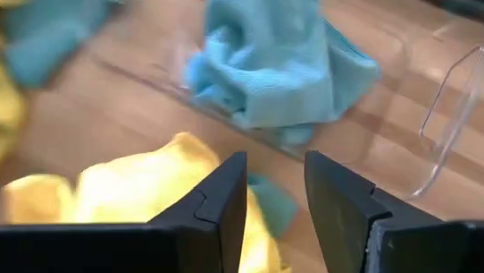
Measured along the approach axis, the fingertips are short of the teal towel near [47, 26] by 9 in.
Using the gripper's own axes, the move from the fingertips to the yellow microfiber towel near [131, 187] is 4 in left, 3 in down and 4 in forward.
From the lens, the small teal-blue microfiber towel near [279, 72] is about 9 in away.
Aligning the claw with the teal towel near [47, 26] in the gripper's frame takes 9 in left and 1 in up.
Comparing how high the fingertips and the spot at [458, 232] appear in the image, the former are higher.
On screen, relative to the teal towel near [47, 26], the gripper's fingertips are lower.
